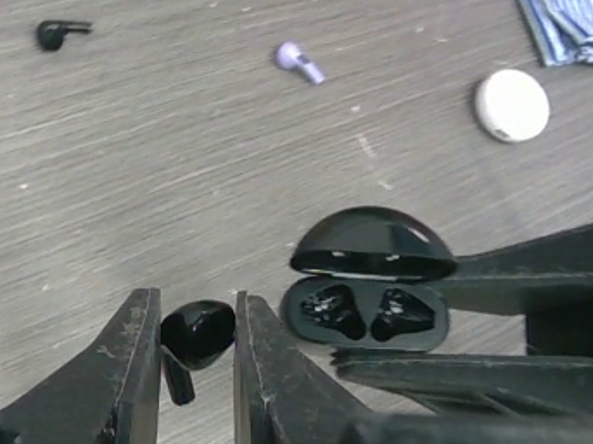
Tell me how far into the scene the spot at pixel (505,361) sits, measured from the camera. (Unit: cm) A rough figure will do. Answer: 20 cm.
What's the depth to the spot at pixel (28,173) in cm? A rough figure will do. Answer: 33 cm.
How far does the spot at pixel (533,133) lie from the point of view of this shot in cm? A rough figure will do. Answer: 47 cm.
Is the gap between the camera and the spot at pixel (346,230) smaller than 40 cm? Answer: Yes.
